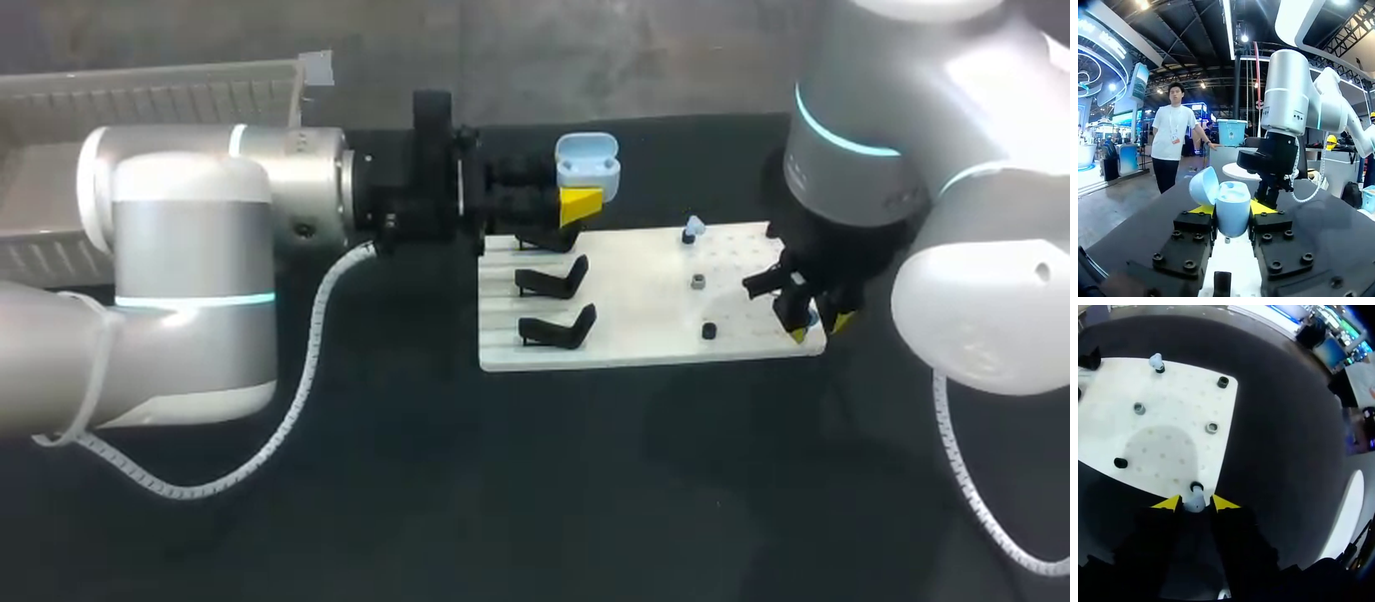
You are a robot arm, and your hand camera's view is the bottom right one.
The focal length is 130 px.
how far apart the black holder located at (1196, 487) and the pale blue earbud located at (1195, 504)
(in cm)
2.5 centimetres
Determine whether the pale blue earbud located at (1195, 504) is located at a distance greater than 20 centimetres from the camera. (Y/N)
N
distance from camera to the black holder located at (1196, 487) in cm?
11.3 centimetres
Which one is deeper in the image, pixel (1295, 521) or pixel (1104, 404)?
pixel (1295, 521)
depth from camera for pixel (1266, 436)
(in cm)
15.9 centimetres
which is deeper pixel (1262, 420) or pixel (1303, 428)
pixel (1303, 428)
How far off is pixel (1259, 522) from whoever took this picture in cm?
14.6 centimetres
